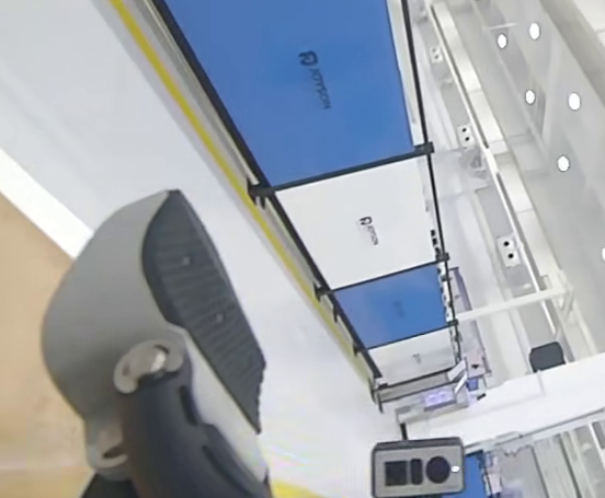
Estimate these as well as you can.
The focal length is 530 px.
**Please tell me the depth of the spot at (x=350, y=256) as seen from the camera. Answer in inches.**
About 158.3 inches from the camera.

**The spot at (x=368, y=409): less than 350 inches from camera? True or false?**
true

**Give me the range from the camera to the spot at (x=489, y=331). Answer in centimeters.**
Maybe 740.4 centimeters.

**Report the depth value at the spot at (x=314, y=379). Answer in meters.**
3.855 meters, roughly.

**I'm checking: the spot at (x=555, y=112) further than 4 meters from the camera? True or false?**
true

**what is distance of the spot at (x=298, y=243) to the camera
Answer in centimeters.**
387.6 centimeters or so.

